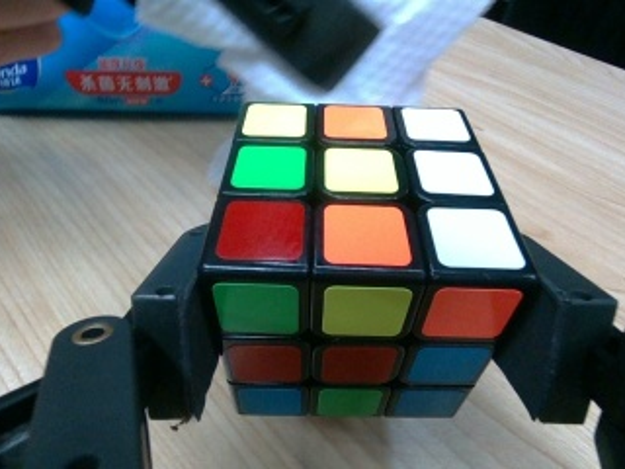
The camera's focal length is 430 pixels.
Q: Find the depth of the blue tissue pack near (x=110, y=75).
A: 9in.
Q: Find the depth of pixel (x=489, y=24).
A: 16in.
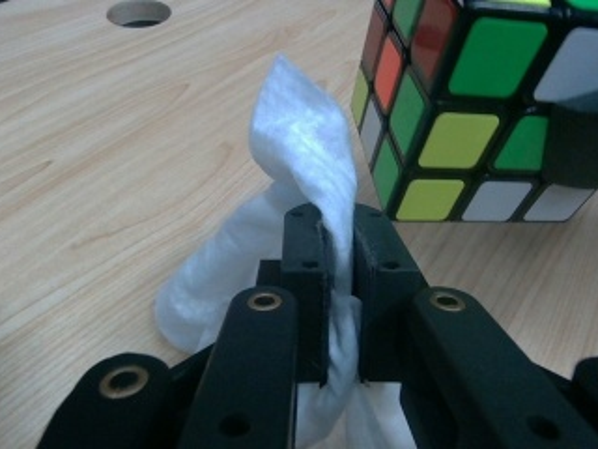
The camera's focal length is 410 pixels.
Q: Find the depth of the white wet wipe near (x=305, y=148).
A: 4in.
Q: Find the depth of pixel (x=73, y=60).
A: 11in.
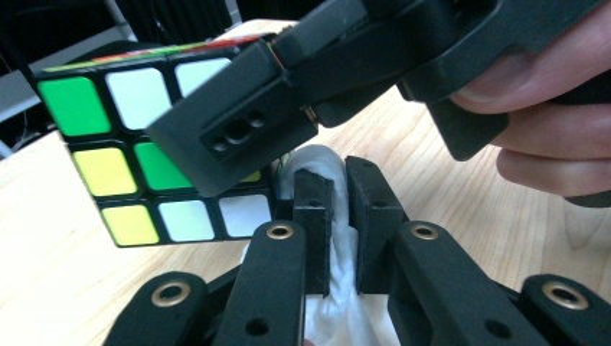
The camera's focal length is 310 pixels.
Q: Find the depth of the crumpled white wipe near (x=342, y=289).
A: 4in.
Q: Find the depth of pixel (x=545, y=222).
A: 7in.
